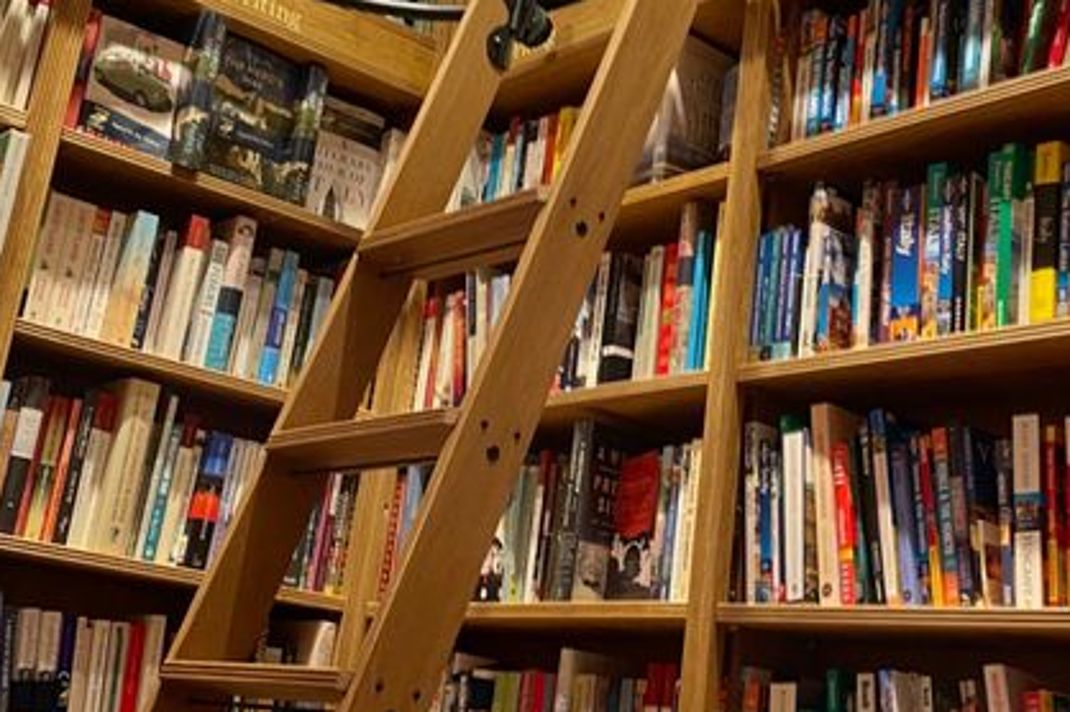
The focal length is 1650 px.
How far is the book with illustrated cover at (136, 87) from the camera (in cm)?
263.9
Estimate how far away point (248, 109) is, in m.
2.779
